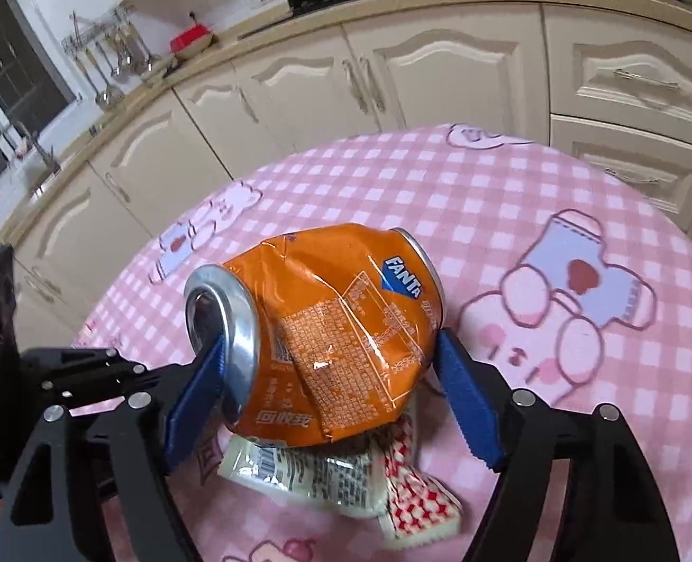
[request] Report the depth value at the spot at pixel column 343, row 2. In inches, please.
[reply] Estimated at 19.7 in.
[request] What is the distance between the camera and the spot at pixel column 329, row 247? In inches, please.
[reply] Estimated at 4.7 in.
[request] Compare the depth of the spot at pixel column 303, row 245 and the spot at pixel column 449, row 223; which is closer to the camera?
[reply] Should be the spot at pixel column 303, row 245.
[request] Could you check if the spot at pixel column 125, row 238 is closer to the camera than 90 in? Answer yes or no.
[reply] Yes.
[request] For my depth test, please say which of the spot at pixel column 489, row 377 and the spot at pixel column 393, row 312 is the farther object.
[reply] Probably the spot at pixel column 393, row 312.
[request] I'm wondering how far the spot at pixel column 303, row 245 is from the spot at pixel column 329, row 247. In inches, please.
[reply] Best guess: 0.4 in.
